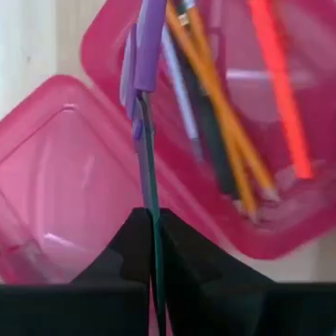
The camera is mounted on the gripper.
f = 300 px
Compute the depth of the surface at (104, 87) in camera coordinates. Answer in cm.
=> It's roughly 26.5 cm from the lens.
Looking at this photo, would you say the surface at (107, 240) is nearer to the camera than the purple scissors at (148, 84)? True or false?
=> false
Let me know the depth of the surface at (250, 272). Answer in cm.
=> Roughly 6.6 cm from the viewpoint.
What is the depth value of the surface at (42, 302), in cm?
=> It's 3.4 cm away.
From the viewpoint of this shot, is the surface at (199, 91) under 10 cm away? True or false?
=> false
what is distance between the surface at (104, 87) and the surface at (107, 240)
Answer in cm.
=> I'd say 14.7 cm.
